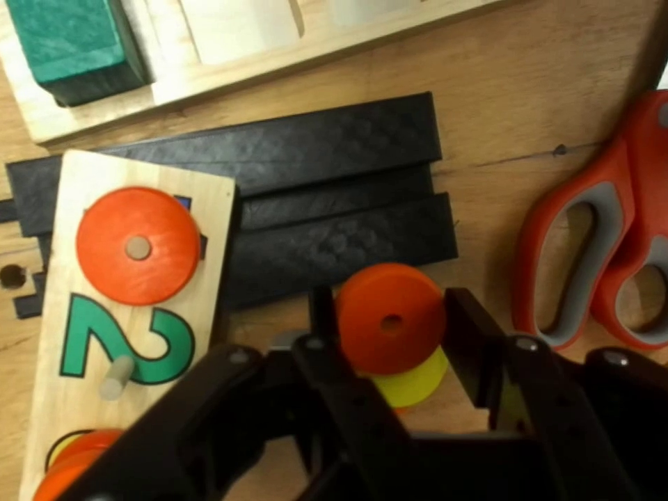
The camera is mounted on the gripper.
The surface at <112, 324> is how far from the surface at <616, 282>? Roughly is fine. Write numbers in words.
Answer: Nineteen centimetres
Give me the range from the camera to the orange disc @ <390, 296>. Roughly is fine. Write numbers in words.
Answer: Sixteen centimetres
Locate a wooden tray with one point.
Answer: <248, 66>
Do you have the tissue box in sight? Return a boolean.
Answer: False
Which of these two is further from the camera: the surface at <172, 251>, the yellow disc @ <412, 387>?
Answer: The yellow disc @ <412, 387>
